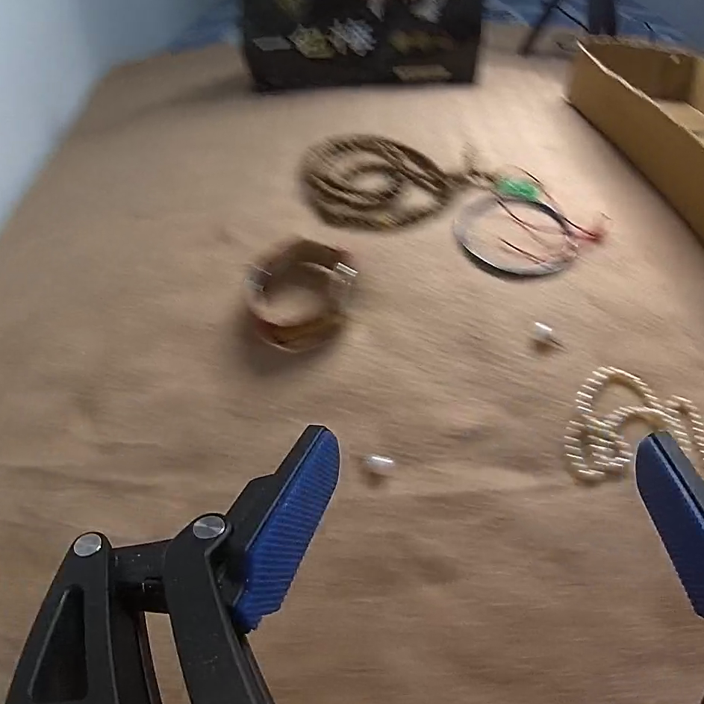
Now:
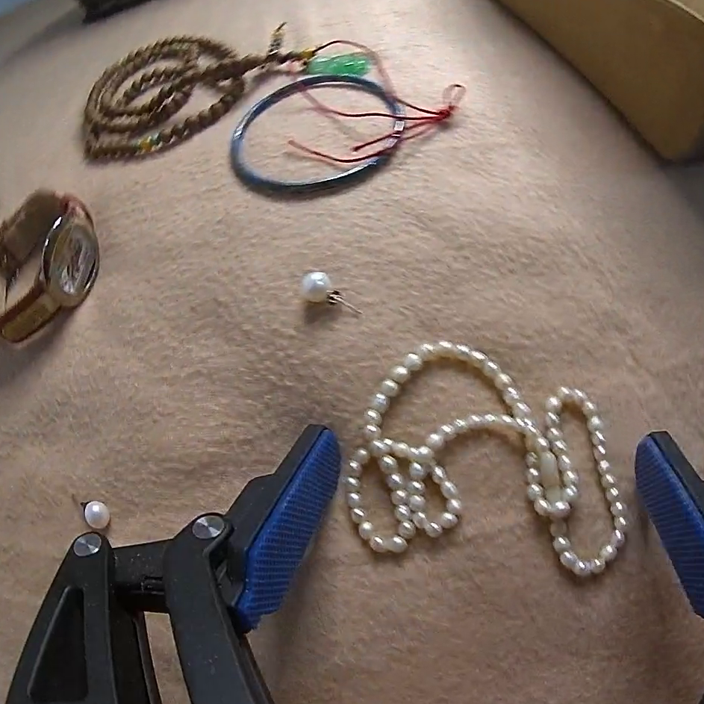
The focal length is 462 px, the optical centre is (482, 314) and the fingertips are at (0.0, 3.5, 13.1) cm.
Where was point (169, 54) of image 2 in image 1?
[377, 151]
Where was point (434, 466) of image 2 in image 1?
[613, 434]
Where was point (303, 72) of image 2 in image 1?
[492, 187]
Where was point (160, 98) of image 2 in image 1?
[388, 189]
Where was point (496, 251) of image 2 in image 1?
[636, 321]
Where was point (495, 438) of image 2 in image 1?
[641, 421]
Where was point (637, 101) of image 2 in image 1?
out of view
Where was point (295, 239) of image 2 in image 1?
[519, 304]
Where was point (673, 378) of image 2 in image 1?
out of view
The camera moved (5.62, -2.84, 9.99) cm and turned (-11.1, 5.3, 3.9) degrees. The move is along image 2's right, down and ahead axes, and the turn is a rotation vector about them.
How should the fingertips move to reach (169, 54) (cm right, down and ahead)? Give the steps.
Same point in image 1: (377, 151)
Lens distortion: too large to triangulate
Depth by eye ≈ 18.7 cm
Right of the camera ≈ -18.0 cm
Down from the camera ≈ -14.9 cm
Offset = (right, down, depth) - fingertips = (-18.0, -14.9, 18.7) - (0.0, 3.5, 13.1) = (-18.0, -18.4, 5.6) cm
Would the fingertips close on that exact spot? no
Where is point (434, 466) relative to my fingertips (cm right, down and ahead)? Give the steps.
Same point in image 1: (613, 434)
Lens distortion: too large to triangulate
Depth by eye ≈ 11.5 cm
Right of the camera ≈ -1.3 cm
Down from the camera ≈ 4.0 cm
Offset = (right, down, depth) - fingertips = (-1.3, 4.0, 11.5) - (0.0, 3.5, 13.1) = (-1.3, 0.5, -1.6) cm
Would the fingertips close on that exact spot? yes
